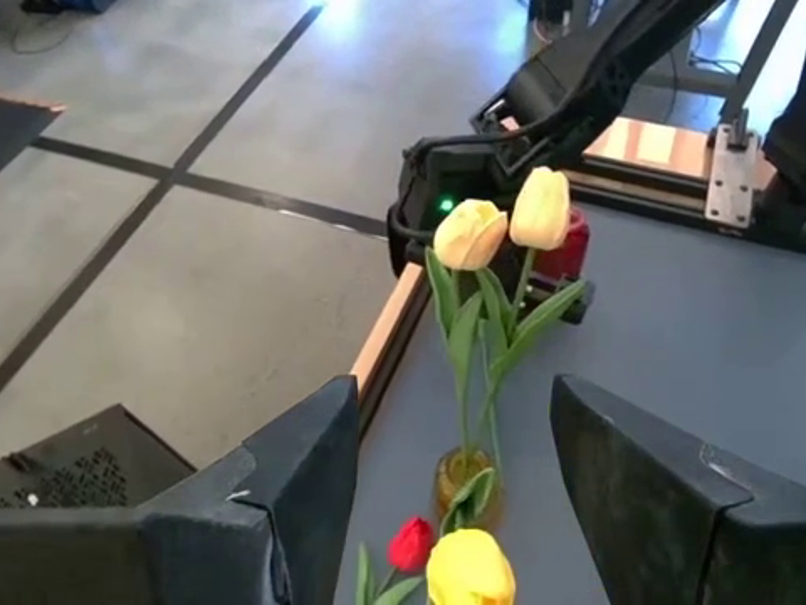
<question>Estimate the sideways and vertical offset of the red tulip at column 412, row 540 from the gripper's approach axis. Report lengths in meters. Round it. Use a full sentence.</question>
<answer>In the gripper's frame, pointing the fingers straight at the red tulip at column 412, row 540 calls for a shift of 0.01 m to the left and 0.29 m down.</answer>
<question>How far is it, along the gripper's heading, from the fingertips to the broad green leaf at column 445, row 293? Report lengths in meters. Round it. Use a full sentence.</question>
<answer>The along-axis distance from the fingertips to the broad green leaf at column 445, row 293 works out to 0.23 m.</answer>
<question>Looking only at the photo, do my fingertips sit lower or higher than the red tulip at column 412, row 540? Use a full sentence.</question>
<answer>In the photo, the fingertips appear higher than the red tulip at column 412, row 540.</answer>
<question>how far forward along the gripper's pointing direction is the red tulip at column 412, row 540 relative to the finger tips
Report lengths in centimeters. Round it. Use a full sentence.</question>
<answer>The red tulip at column 412, row 540 lies ahead of the gripper tips, along the gripper axis, by 27 cm.</answer>
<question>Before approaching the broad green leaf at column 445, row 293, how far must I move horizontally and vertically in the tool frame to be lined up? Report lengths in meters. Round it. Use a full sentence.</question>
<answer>To center the broad green leaf at column 445, row 293 on the tool axis, the gripper moves 0.01 m to the right and 0.05 m down.</answer>
